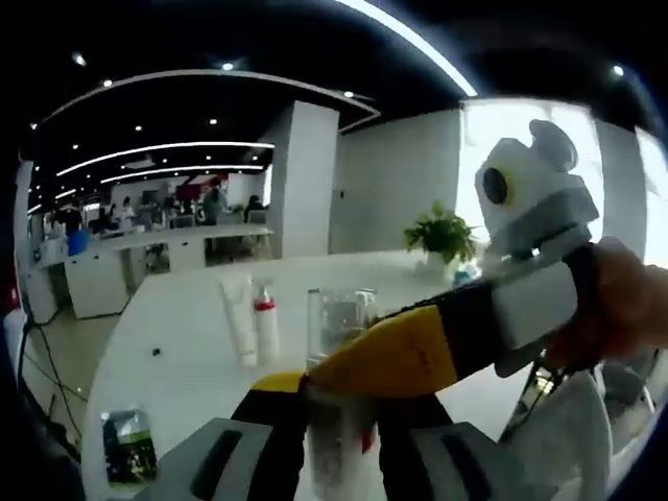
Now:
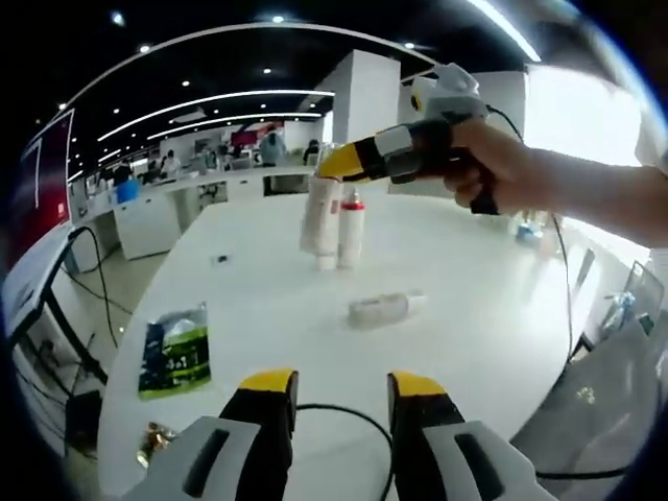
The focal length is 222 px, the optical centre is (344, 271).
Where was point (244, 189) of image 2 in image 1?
[185, 252]
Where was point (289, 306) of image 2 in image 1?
[216, 410]
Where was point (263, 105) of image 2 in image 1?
[208, 157]
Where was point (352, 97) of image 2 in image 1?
[290, 151]
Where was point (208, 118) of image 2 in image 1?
[157, 167]
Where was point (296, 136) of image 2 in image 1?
[239, 189]
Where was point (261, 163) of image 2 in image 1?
[204, 219]
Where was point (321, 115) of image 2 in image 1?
[263, 167]
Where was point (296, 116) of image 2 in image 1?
[240, 168]
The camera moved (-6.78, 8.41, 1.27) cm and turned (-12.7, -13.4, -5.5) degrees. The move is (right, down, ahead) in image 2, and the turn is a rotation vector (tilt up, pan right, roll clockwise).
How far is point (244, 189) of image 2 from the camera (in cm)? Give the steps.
Match in image 1: (185, 252)
Lens distortion: too large to triangulate
Estimated depth ≈ 208.3 cm
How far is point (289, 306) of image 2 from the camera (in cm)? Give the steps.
Match in image 1: (216, 410)
Lens distortion: too large to triangulate
Estimated depth ≈ 32.9 cm
